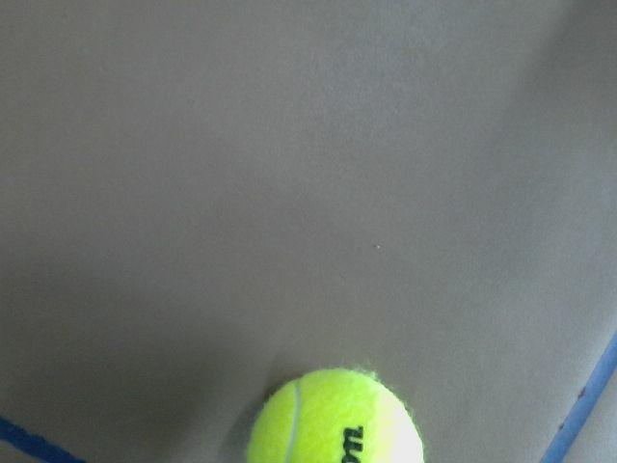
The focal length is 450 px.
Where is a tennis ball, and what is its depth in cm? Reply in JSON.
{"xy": [336, 419], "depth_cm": 15.7}
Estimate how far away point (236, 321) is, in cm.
20.6
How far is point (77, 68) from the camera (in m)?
0.197
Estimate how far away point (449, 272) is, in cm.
21.7
